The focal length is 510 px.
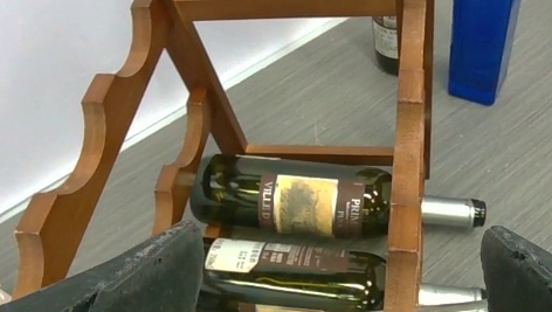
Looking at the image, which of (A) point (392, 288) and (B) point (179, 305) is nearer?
(B) point (179, 305)

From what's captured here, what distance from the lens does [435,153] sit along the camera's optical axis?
22.35 inches

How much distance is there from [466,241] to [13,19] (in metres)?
0.51

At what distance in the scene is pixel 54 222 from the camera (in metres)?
0.30

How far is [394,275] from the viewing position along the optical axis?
237 millimetres

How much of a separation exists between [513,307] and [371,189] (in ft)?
1.21

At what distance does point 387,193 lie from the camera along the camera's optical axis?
1.596 ft

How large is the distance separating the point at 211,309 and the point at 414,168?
9.87 inches

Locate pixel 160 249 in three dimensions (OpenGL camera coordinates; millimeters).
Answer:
(-26, -22, -123)

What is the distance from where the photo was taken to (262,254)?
449 mm

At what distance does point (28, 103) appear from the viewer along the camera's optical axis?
0.61 meters

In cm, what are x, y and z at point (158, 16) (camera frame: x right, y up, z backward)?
(-8.8, 10.7, -41.1)

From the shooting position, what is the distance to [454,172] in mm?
546

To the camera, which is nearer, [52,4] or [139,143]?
[52,4]

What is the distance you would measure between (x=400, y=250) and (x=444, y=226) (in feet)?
0.99

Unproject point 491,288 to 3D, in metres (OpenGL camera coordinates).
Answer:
(0.058, -0.036, -0.129)

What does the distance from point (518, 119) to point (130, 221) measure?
47.1cm

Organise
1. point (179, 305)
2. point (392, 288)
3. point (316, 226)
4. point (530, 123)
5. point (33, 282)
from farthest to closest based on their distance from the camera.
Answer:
point (530, 123) > point (316, 226) > point (33, 282) > point (392, 288) > point (179, 305)

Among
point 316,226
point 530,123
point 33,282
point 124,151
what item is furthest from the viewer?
point 124,151

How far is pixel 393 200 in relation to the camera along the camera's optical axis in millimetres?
264

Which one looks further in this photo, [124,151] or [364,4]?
[124,151]

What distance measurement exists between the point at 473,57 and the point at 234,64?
32.2cm

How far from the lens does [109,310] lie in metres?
0.10
